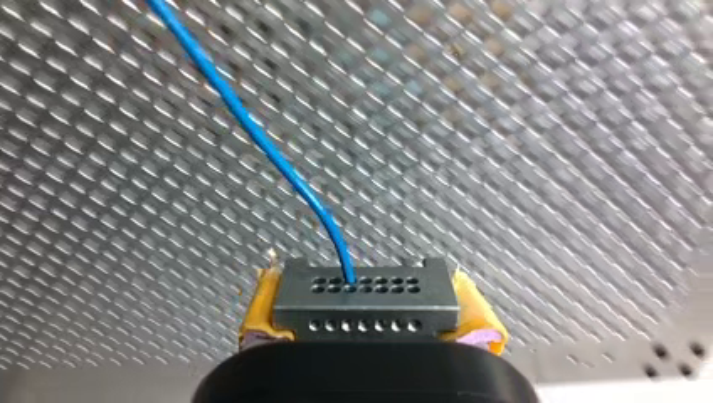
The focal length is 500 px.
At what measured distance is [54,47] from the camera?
0.268 metres

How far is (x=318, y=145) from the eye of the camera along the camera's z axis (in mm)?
304

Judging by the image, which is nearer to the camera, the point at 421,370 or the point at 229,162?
the point at 421,370

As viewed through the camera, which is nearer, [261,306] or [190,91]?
[261,306]

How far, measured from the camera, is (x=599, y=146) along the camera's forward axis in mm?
305

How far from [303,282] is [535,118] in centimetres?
21.2

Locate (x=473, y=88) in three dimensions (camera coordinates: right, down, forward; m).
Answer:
(0.064, -0.071, 0.281)

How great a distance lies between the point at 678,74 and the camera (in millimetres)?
276

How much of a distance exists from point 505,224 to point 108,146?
0.842ft

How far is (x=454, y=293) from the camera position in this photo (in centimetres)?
12.7

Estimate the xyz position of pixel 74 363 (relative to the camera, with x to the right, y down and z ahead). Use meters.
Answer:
(-0.244, 0.128, 0.438)

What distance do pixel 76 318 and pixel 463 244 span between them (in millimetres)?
306

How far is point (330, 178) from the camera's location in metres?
0.318

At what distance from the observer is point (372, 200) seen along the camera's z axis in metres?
0.330

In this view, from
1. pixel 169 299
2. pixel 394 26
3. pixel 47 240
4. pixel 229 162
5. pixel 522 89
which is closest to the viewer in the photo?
pixel 394 26

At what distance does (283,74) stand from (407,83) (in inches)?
2.70

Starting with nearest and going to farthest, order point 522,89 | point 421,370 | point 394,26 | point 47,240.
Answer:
point 421,370
point 394,26
point 522,89
point 47,240

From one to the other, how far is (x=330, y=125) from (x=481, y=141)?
9.1 cm

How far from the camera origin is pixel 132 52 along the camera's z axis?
0.270m

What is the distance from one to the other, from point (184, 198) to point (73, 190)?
6.9 cm

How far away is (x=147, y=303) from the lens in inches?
15.38

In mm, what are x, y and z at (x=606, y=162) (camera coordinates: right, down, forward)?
(152, -33, 312)

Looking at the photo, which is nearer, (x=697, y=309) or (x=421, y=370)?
(x=421, y=370)
